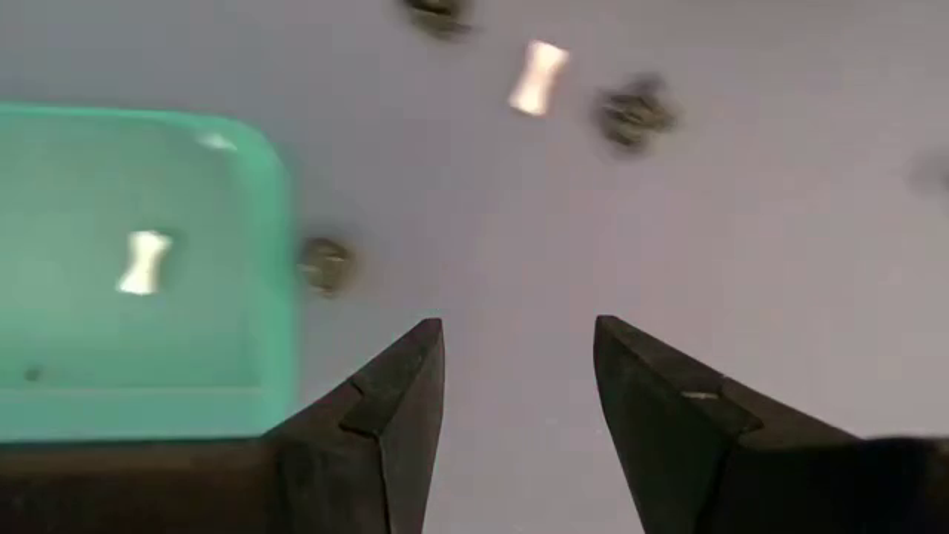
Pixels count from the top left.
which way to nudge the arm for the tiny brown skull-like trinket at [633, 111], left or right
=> right
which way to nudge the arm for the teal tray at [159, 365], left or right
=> left
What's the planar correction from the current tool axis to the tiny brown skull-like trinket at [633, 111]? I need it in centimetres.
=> right 5.1 centimetres and up 4.6 centimetres
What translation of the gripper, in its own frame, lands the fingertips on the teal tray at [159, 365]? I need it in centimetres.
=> left 13.8 centimetres, down 5.1 centimetres and forward 7.4 centimetres
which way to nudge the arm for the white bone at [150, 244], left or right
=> left
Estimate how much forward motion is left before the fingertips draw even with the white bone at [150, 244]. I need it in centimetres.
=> 7.4 centimetres
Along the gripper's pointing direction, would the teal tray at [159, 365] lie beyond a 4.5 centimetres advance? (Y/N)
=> Y
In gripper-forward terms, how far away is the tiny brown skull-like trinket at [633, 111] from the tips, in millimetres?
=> 97 millimetres
